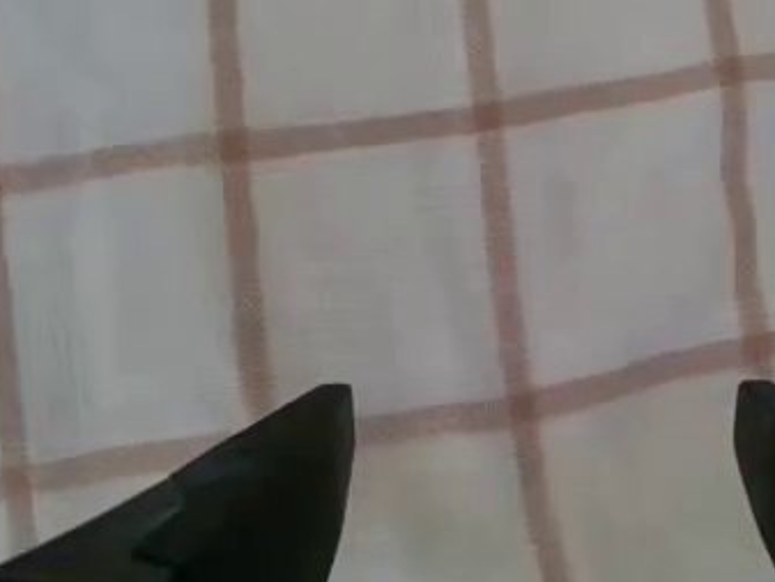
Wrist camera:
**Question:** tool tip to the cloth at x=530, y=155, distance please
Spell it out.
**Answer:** eight centimetres

